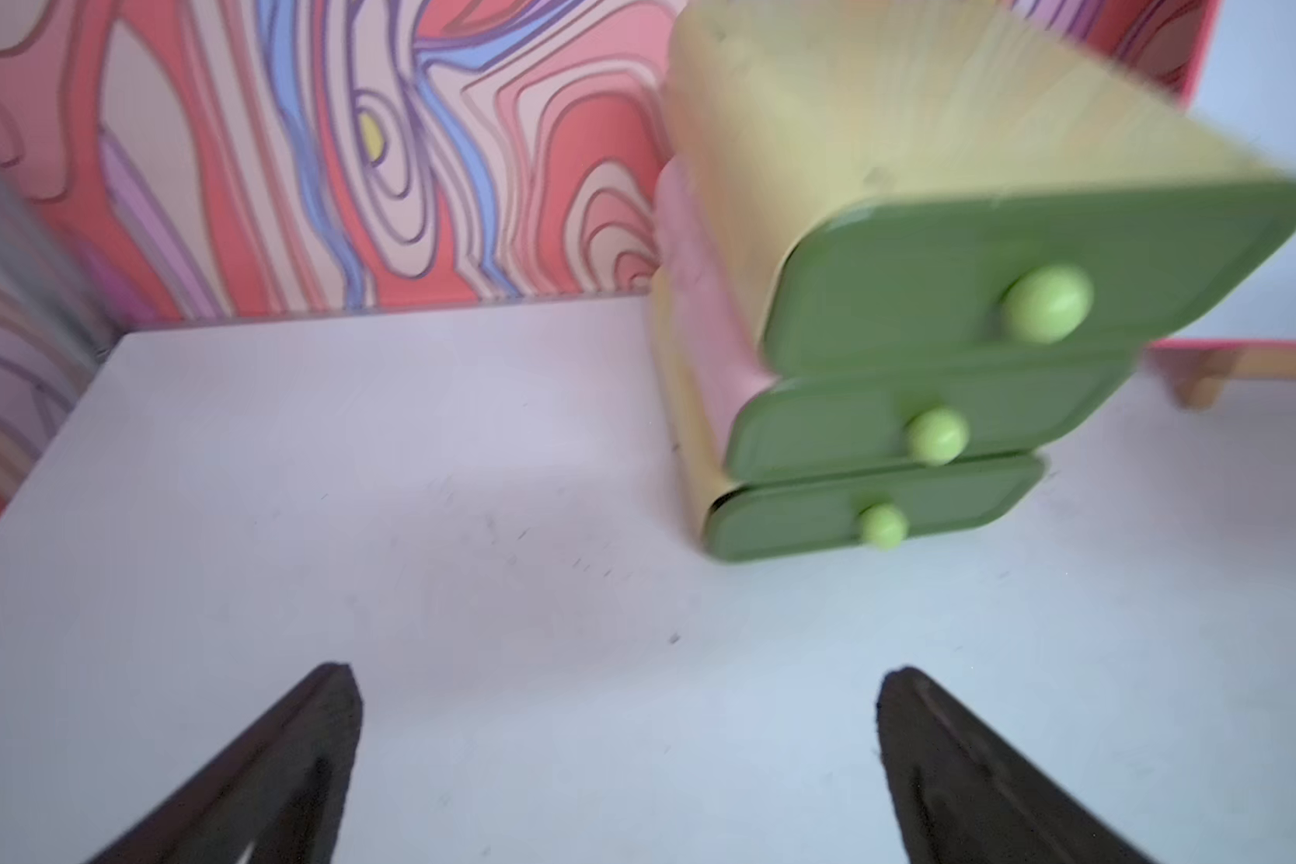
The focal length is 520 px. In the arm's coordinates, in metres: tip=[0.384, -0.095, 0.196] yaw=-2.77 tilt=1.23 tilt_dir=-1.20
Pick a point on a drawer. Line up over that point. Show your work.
Drawer: pixel (806, 514)
Spot straight below the gripper: (630, 835)
Offset right in the picture ≈ 0.098 m
Offset up in the picture ≈ 0.127 m
Picture right, in the arm's axes = (cos(yaw), sin(yaw)) = (cos(-2.77), sin(-2.77)) = (-0.932, -0.363)
Picture up, in the arm's axes = (-sin(yaw), cos(yaw)) = (0.363, -0.932)
Move = offset right × picture right + offset up × picture up = 0.098 × (-0.932, -0.363) + 0.127 × (0.363, -0.932) = (-0.045, -0.154) m
Goal = tip + move = (0.384, -0.095) + (-0.045, -0.154) = (0.339, -0.249) m
Distance to move = √((-0.045)² + (-0.154)²) = 0.160 m
Lined up before moving (within 0.02 m)? 0.160 ≥ 0.02, so no
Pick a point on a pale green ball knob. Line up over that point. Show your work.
Pale green ball knob: pixel (1049, 301)
Spot straight below the gripper: (630, 835)
Offset right in the picture ≈ 0.148 m
Offset up in the picture ≈ 0.121 m
Picture right, in the arm's axes = (cos(yaw), sin(yaw)) = (cos(-2.77), sin(-2.77)) = (-0.932, -0.363)
Picture up, in the arm's axes = (-sin(yaw), cos(yaw)) = (0.363, -0.932)
Move = offset right × picture right + offset up × picture up = 0.148 × (-0.932, -0.363) + 0.121 × (0.363, -0.932) = (-0.094, -0.166) m
Goal = tip + move = (0.384, -0.095) + (-0.094, -0.166) = (0.290, -0.261) m
Distance to move = √((-0.094)² + (-0.166)²) = 0.191 m
Lined up before moving (within 0.02 m)? 0.191 ≥ 0.02, so no
